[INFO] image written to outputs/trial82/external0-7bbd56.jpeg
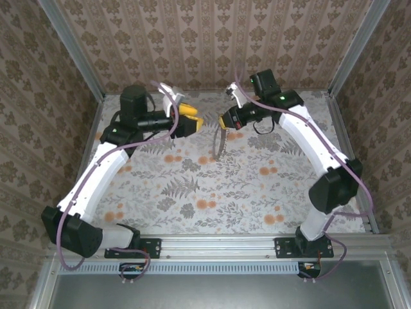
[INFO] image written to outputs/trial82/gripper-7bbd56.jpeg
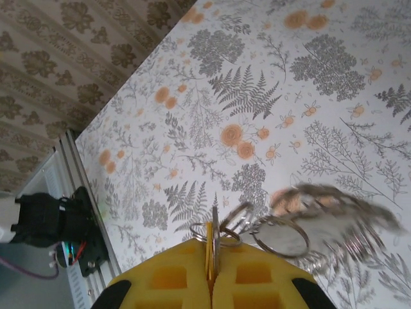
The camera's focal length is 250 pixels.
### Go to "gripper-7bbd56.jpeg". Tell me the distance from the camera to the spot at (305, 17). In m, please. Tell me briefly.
0.439 m.

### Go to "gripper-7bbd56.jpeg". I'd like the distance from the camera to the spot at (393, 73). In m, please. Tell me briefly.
Close to 0.338 m.

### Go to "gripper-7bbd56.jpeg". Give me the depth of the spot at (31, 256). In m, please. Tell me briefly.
0.614 m, roughly.

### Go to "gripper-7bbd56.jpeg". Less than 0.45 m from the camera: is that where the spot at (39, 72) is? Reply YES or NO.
NO

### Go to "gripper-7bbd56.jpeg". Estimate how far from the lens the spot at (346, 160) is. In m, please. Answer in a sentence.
The camera is 0.334 m from the spot at (346, 160).

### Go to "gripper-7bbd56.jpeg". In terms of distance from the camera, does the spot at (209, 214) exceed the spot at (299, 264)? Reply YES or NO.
YES

